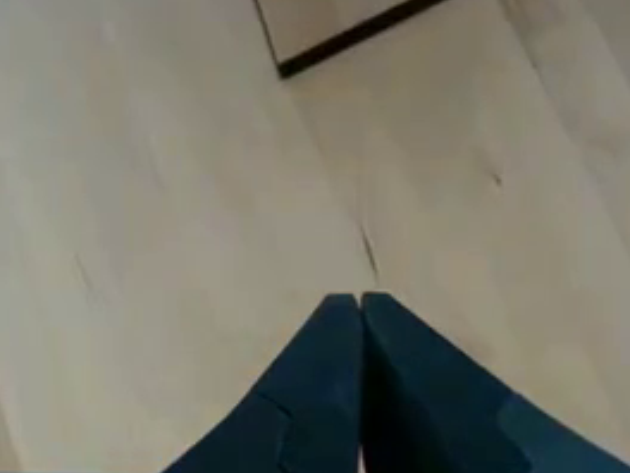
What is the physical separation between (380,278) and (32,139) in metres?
0.238

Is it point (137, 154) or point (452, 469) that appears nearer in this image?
point (452, 469)

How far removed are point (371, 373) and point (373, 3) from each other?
0.434 metres

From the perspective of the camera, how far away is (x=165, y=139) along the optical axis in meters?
0.482

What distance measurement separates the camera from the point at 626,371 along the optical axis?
0.448 metres

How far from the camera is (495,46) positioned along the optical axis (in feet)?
1.576

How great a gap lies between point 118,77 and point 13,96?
0.071 meters

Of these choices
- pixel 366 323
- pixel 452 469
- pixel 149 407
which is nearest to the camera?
pixel 452 469

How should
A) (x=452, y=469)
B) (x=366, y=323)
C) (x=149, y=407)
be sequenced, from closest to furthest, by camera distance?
(x=452, y=469) → (x=366, y=323) → (x=149, y=407)

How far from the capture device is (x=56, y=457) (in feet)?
1.499

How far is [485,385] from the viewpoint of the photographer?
79 millimetres

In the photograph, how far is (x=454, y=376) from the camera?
80mm

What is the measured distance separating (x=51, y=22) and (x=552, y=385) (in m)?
0.386

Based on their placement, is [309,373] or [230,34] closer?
[309,373]

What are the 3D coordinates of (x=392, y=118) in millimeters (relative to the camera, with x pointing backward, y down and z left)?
(-477, -73, -47)

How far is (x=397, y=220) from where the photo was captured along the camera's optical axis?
1.532 feet

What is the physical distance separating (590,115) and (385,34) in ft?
0.442

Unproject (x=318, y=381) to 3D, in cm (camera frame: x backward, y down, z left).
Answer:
(-7.8, 1.4, 0.0)

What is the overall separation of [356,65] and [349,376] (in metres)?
0.423

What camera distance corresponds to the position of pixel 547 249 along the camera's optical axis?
0.460 meters

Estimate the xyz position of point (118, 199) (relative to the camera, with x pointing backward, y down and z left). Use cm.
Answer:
(-47.8, -2.3, 12.4)

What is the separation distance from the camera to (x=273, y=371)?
0.258ft
